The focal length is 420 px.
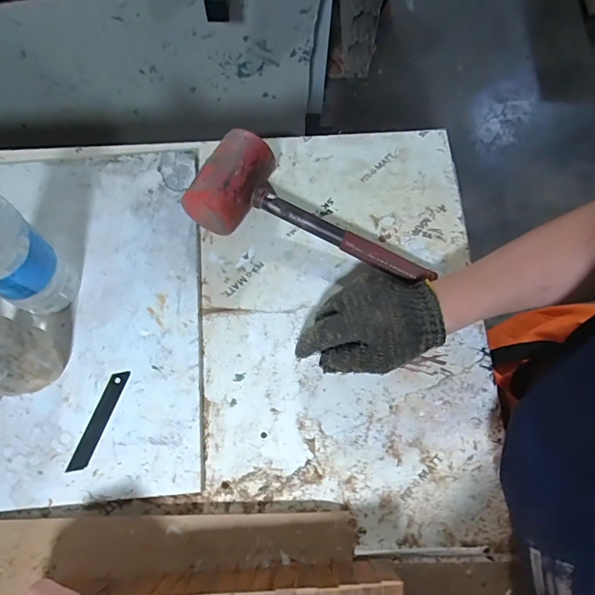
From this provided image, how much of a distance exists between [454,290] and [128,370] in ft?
1.071

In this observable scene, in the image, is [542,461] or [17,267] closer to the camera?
[542,461]

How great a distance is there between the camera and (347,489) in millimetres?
399

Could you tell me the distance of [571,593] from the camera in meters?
0.248

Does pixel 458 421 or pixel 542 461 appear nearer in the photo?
pixel 542 461

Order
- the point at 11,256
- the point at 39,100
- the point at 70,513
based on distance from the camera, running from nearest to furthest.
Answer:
the point at 11,256
the point at 70,513
the point at 39,100

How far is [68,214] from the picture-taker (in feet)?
1.546

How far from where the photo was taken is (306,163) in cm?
50.7

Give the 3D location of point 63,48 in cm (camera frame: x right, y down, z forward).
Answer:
(-47.7, -50.9, 86.2)

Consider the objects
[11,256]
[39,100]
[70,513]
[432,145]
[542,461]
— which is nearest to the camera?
[542,461]

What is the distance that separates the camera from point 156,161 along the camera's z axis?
0.492 m

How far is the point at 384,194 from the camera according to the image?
19.53 inches

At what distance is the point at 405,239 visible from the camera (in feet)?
1.568

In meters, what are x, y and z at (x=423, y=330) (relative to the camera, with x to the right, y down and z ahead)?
(0.115, 0.030, 0.386)

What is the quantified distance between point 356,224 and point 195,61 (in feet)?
2.568

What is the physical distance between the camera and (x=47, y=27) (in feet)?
2.658

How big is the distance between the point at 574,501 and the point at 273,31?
3.468 ft

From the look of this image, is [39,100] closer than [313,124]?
Yes

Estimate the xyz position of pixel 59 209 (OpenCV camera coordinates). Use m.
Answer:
(-0.267, -0.099, 0.472)

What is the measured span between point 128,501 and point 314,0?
39.29 inches

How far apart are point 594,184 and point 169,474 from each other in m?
1.778

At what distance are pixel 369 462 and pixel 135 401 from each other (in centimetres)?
23.6

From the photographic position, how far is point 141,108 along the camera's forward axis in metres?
1.088
